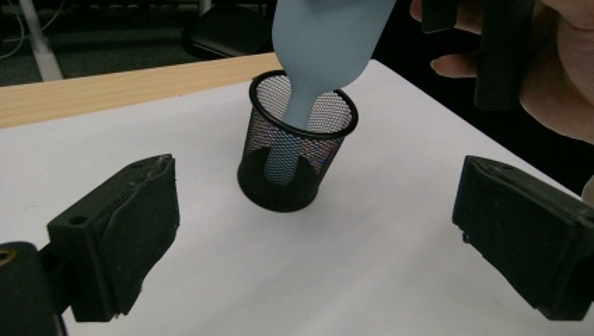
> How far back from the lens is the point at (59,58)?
1364 mm
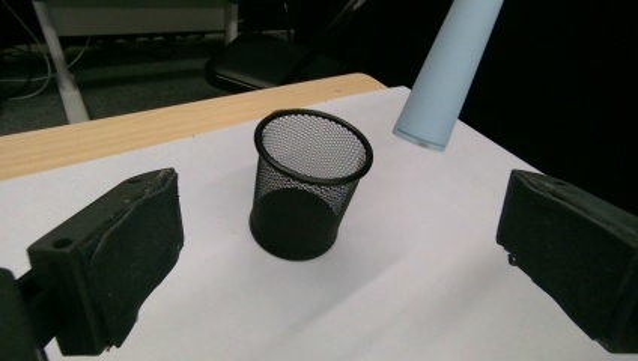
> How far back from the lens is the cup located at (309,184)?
216 mm
